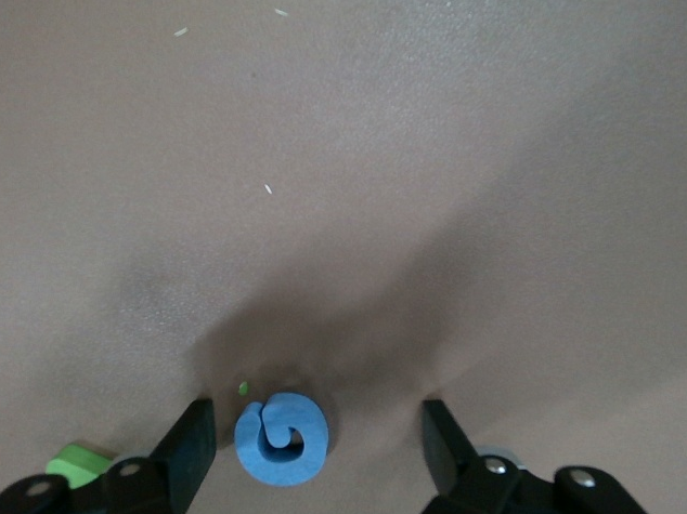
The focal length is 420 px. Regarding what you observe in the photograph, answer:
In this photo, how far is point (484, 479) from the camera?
0.329 feet

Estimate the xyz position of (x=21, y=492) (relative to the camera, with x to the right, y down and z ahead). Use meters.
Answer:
(-0.075, 0.055, 0.097)

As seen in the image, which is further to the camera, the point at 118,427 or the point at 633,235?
the point at 118,427

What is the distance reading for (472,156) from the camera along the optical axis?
0.432 feet

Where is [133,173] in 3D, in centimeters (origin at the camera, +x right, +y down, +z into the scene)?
(-6.9, -2.8, 13.8)

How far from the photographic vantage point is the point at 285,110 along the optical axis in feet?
0.434

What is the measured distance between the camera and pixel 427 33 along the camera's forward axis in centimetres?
12.6

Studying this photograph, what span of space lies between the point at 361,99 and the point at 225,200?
5.4 centimetres

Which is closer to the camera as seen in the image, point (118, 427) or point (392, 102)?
point (392, 102)

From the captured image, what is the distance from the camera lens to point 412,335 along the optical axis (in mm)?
142

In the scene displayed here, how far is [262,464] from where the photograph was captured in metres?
0.143

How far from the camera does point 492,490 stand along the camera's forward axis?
9.7 cm

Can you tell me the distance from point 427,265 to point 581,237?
5.0cm

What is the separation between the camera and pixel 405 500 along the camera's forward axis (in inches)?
6.00

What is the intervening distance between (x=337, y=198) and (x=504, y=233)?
0.055 meters

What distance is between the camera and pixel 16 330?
14.9 cm

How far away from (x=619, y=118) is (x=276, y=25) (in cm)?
10.9

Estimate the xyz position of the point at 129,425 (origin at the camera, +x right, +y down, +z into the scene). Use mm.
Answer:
(-79, 62, 153)

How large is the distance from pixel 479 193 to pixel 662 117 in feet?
0.194

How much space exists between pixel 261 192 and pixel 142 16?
0.213ft
